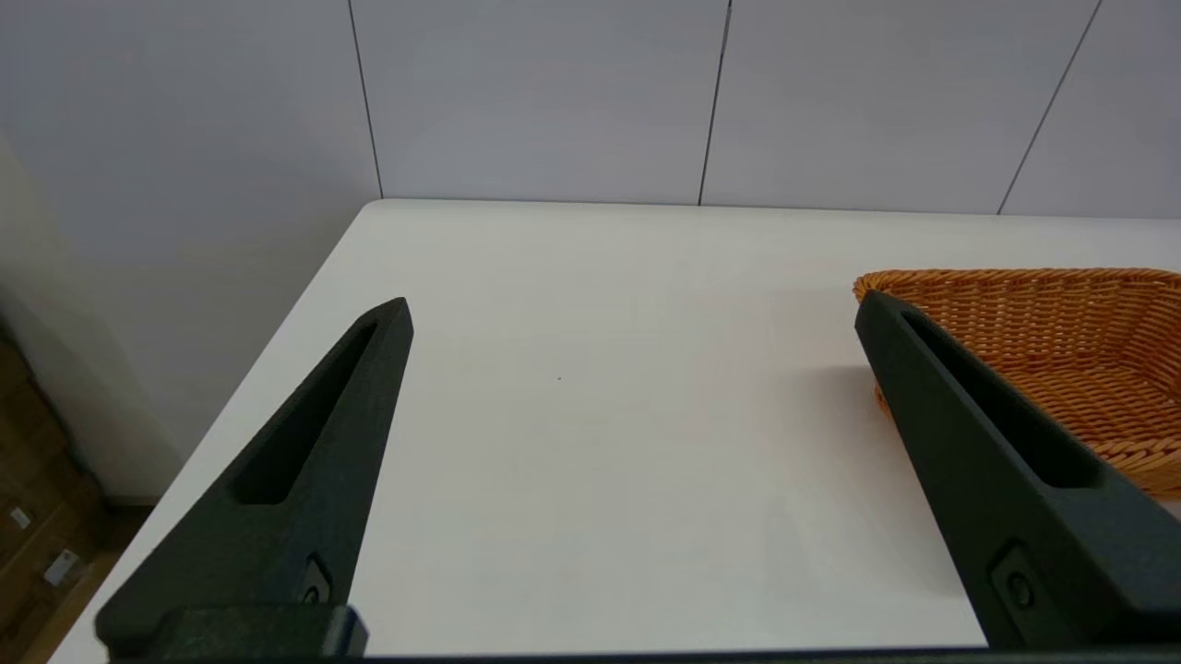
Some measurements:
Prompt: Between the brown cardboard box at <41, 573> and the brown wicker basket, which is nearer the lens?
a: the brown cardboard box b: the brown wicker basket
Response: b

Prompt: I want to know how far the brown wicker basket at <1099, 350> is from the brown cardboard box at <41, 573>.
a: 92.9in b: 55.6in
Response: b

